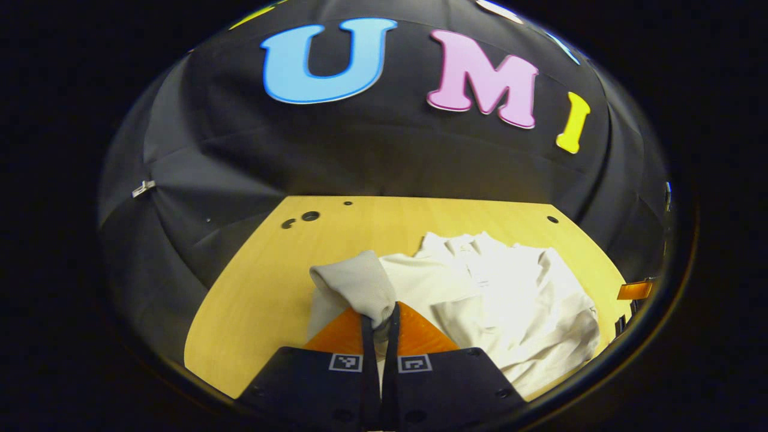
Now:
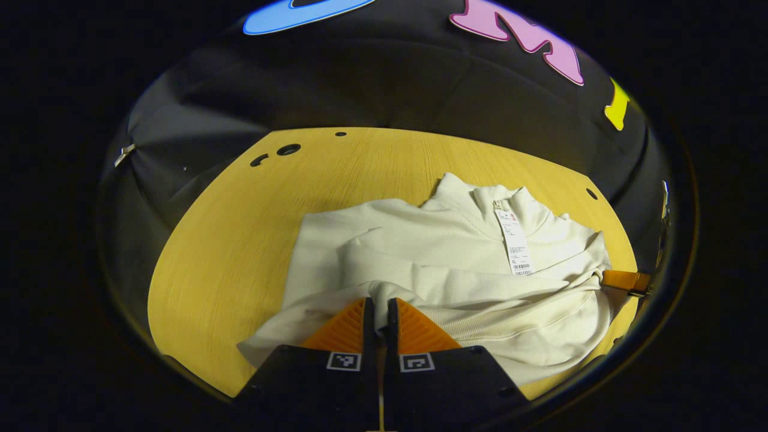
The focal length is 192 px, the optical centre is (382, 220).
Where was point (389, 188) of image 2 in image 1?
[391, 245]
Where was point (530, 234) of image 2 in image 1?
[488, 265]
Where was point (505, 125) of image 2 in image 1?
[470, 183]
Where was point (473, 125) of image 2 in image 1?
[445, 188]
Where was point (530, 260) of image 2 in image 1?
[490, 284]
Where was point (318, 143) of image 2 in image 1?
[332, 211]
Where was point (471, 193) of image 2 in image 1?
[445, 243]
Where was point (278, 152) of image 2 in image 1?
[302, 218]
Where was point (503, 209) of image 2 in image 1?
[467, 250]
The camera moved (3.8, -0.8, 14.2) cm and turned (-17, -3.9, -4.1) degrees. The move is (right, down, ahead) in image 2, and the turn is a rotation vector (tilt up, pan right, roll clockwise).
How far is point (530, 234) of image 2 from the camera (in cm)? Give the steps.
Same point in image 1: (488, 265)
Lens distortion: too large to triangulate
Depth by eye ≈ 20.5 cm
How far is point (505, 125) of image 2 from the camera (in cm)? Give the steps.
Same point in image 1: (470, 183)
Lens distortion: too large to triangulate
Depth by eye ≈ 33.3 cm
